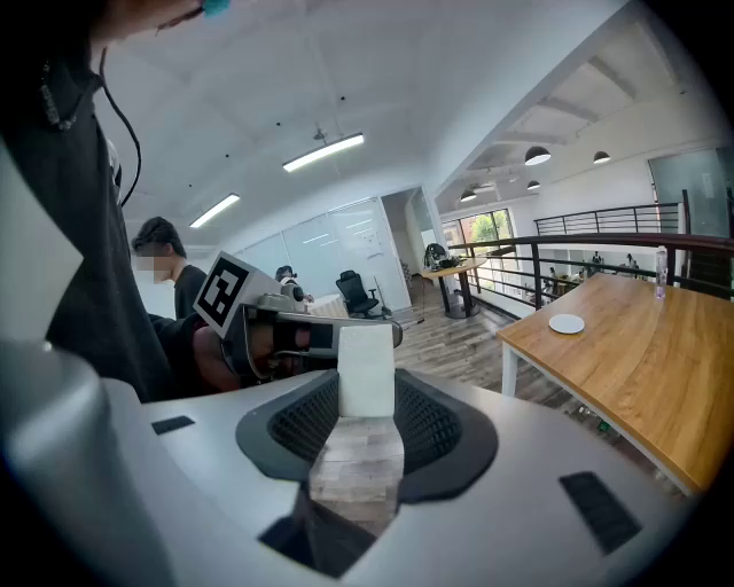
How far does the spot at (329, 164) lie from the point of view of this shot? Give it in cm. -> The spot at (329, 164) sits about 300.7 centimetres away.
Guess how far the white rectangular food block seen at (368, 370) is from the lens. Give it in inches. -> Close to 4.0 inches.
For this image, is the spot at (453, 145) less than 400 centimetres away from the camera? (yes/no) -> yes
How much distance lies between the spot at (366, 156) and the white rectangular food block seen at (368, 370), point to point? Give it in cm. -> Just about 395.9 centimetres.
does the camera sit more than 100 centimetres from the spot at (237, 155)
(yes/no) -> yes
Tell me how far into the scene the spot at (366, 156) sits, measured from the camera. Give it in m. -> The depth is 2.981 metres.
